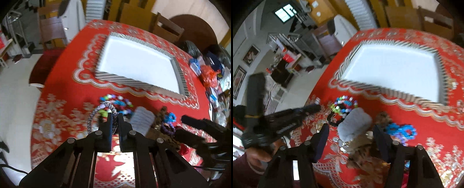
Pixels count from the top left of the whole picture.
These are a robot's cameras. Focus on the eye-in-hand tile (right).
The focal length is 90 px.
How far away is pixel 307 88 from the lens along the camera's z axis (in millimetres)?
1834

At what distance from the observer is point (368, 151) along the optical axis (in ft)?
0.468

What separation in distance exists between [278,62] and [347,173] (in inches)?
140.92

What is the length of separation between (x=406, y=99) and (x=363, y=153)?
0.509ft

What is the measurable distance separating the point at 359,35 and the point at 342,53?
0.637 feet

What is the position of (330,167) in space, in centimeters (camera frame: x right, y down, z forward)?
(-5.1, 17.6, 19.4)

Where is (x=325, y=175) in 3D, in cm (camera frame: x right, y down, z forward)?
(-6.9, 20.9, 18.6)

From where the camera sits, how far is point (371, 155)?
0.472 ft

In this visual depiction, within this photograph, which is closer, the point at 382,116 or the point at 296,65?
the point at 382,116

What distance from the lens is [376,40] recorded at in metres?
0.288

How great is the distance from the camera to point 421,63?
0.201 metres

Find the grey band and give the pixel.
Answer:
[356, 122]

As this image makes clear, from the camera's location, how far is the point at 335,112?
0.253 metres

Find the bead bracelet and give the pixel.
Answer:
[345,104]

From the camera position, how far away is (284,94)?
2.453 metres

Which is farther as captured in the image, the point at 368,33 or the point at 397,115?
the point at 368,33

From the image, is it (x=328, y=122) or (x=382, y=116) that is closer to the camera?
(x=382, y=116)

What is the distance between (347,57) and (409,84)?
0.949 ft

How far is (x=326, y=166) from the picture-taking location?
198 mm
